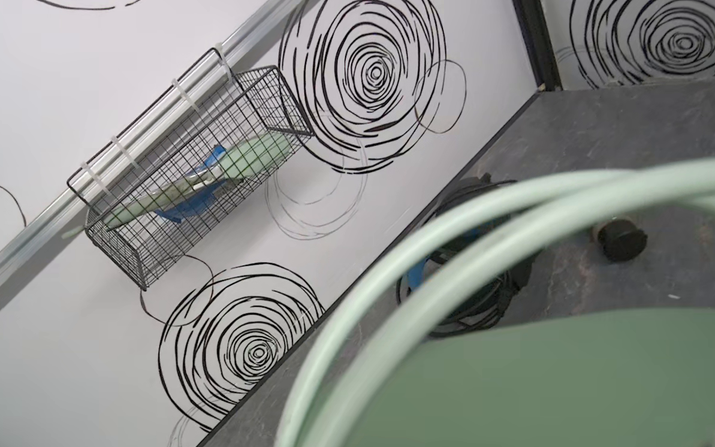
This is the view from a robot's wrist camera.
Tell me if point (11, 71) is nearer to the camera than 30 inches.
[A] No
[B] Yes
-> B
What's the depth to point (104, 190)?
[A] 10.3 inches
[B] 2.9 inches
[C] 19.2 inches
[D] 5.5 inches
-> C
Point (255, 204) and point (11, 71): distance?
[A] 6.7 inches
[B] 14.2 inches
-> B
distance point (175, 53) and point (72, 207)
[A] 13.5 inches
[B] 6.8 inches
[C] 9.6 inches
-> C
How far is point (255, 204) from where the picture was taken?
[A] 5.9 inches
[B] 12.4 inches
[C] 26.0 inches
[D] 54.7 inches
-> C
